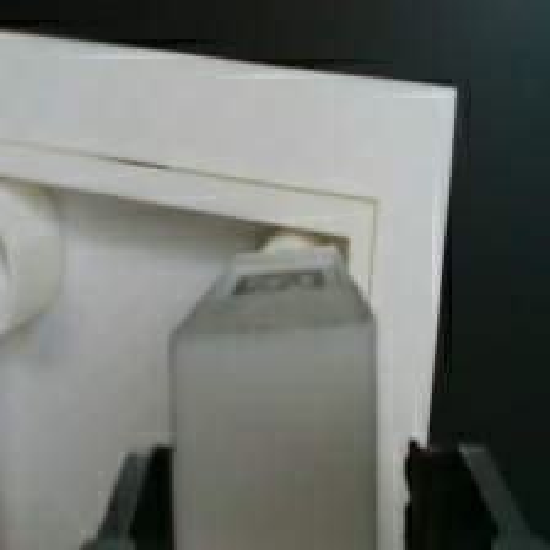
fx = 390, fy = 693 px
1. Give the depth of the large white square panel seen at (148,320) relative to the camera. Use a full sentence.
The distance from the camera to the large white square panel seen at (148,320) is 6.4 inches.
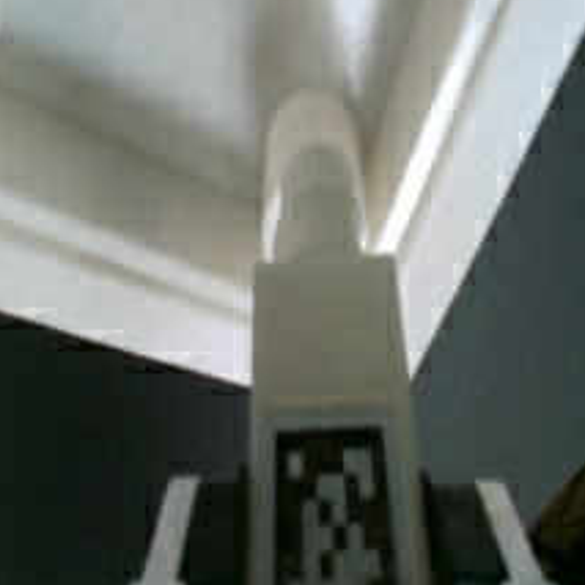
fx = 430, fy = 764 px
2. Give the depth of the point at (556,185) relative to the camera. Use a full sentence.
The distance from the camera to the point at (556,185) is 6.5 inches.
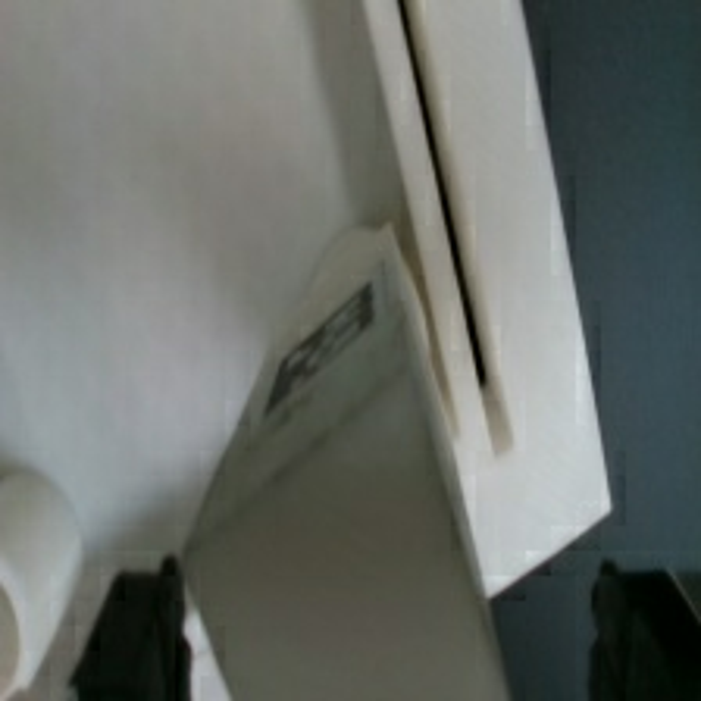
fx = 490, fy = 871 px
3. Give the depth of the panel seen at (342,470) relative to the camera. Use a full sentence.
The distance from the camera to the panel seen at (342,470) is 2.2 inches.
